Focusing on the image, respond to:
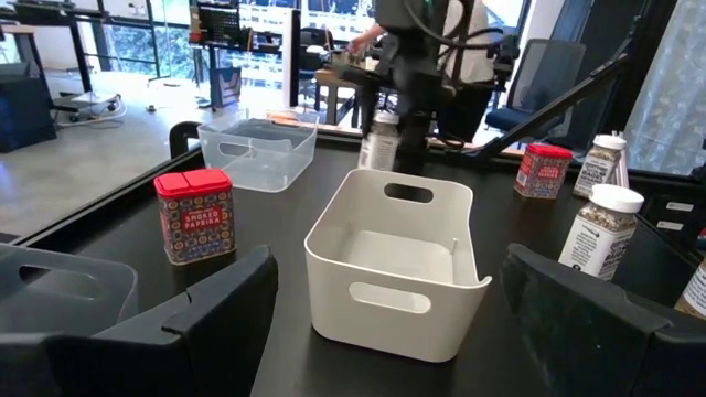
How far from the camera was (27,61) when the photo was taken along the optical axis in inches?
107.17

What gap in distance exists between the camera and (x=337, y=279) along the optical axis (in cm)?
27.9

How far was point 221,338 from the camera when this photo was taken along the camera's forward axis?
2.78 inches

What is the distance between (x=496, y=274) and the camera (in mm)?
443

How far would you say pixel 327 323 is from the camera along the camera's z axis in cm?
30.9

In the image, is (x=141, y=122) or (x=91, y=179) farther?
(x=141, y=122)

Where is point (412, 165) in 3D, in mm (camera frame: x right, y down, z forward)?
(117, -76, 755)

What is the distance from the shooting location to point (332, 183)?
62.5cm

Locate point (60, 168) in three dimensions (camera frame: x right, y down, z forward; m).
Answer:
(-1.995, -0.227, 2.378)

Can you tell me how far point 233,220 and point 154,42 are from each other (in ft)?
14.138

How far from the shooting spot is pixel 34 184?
2.153 meters

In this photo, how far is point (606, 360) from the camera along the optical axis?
0.067 meters

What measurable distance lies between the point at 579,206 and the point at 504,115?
1.803 meters

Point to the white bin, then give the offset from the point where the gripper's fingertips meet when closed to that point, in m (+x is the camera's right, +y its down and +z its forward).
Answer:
(393, 259), offset (0.034, 0.051, 0.323)

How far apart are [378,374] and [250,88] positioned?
3.986 meters

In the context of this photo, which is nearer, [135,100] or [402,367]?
[402,367]

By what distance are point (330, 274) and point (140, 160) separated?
2.816 meters
